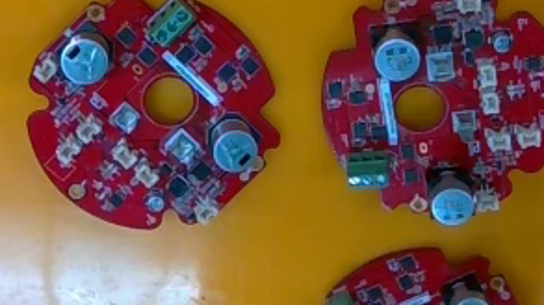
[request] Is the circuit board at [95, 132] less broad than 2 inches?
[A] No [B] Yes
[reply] A
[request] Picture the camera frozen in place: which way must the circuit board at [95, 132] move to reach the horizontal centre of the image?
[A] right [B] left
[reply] A
